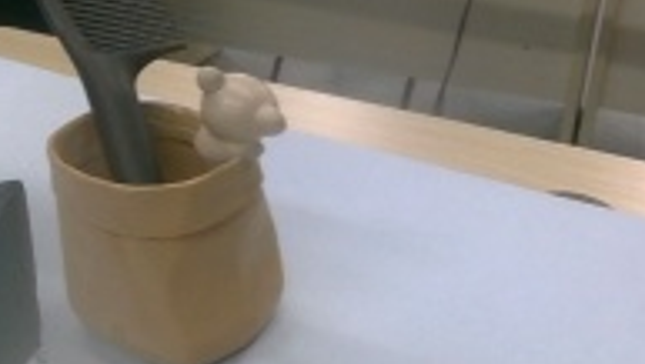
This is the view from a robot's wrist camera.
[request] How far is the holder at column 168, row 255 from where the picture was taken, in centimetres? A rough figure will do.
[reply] 24
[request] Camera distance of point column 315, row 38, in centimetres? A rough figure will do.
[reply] 166
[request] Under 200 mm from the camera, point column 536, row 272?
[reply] no
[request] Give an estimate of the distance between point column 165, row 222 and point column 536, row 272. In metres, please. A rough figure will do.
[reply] 0.17
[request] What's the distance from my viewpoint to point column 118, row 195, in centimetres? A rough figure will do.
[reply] 23
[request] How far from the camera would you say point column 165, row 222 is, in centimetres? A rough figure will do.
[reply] 24
